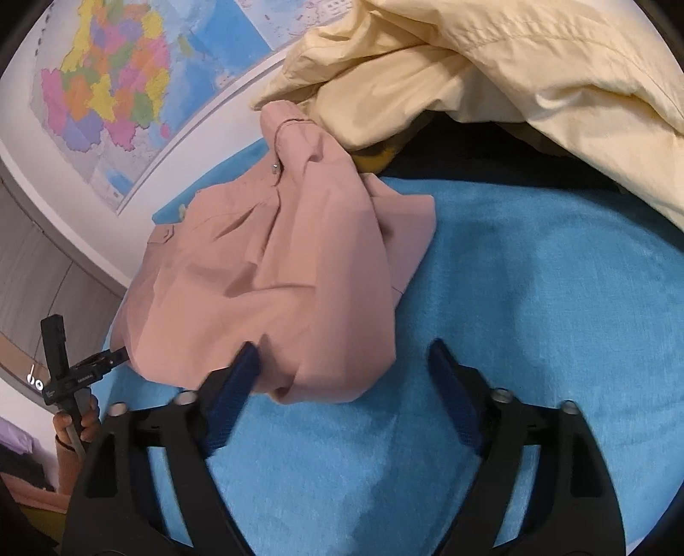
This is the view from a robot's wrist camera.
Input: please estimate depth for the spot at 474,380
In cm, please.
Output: 7.7 centimeters
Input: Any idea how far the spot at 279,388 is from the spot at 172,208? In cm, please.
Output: 63.3 centimeters
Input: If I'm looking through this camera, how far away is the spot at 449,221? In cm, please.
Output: 15.6 centimeters
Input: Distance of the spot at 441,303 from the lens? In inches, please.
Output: 5.1 inches
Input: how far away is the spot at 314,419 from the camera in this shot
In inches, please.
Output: 4.8 inches
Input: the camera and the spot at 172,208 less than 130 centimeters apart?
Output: yes
